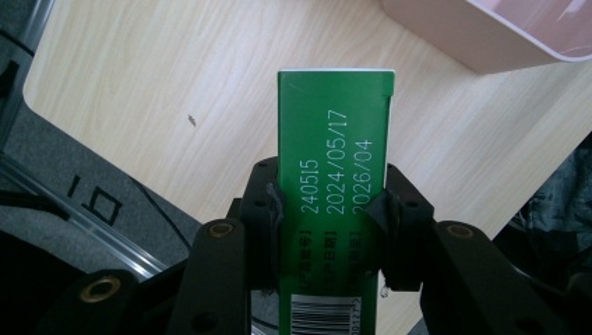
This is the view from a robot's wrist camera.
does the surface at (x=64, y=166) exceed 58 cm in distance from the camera Yep
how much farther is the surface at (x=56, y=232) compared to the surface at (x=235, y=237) Around 112.3 cm
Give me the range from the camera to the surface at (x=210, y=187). Around 39.0 cm
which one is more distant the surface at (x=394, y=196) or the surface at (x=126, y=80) The surface at (x=126, y=80)
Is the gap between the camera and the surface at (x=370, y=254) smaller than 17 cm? Yep
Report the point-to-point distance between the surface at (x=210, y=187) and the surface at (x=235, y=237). Around 33.3 cm
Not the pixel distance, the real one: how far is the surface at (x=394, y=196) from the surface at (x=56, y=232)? Around 150.2 cm
